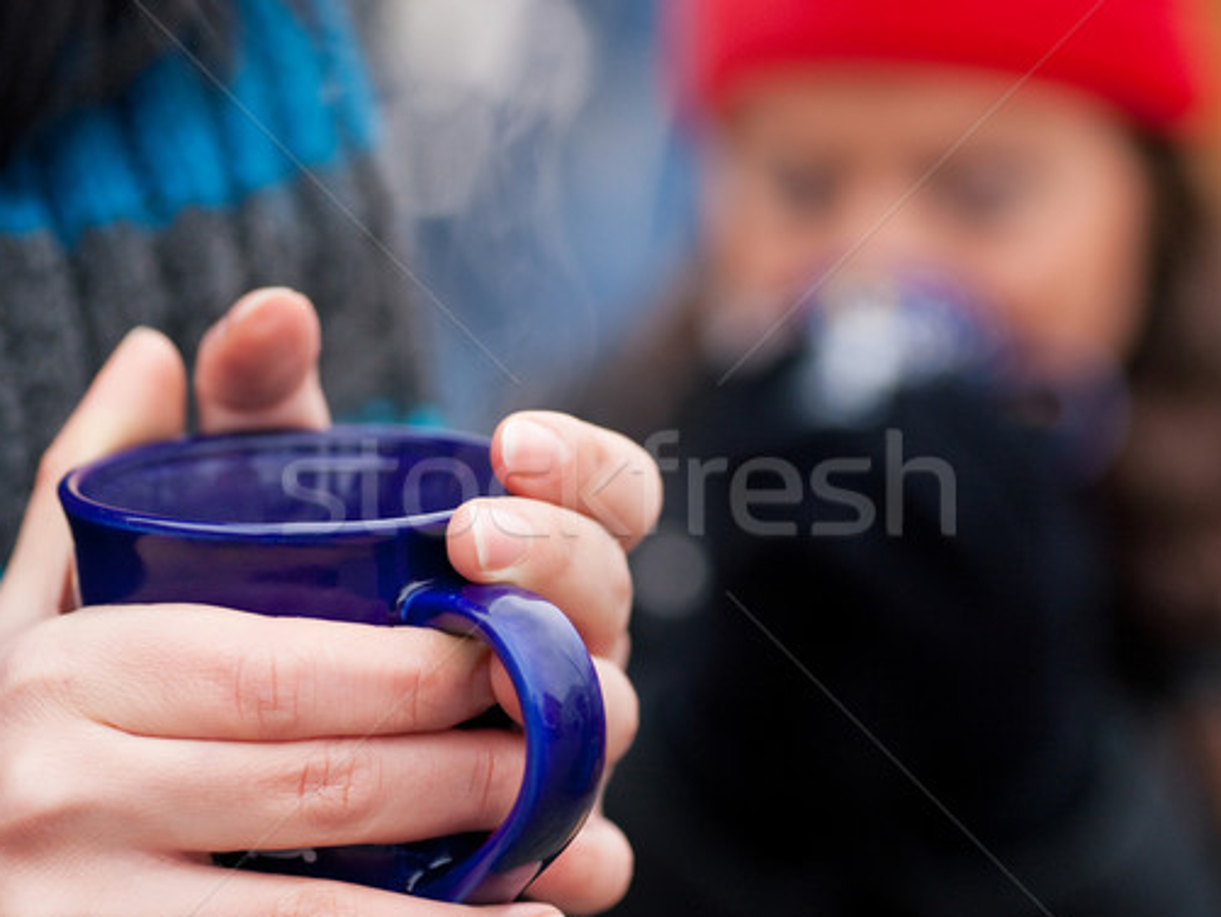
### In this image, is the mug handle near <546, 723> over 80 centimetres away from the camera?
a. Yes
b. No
b. No

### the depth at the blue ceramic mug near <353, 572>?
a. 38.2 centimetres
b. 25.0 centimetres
a. 38.2 centimetres

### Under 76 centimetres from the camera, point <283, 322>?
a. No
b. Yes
b. Yes

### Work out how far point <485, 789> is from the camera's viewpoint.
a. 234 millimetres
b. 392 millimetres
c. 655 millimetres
b. 392 millimetres

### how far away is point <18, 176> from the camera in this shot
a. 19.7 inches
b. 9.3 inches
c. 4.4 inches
a. 19.7 inches

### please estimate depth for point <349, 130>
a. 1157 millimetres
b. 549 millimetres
b. 549 millimetres

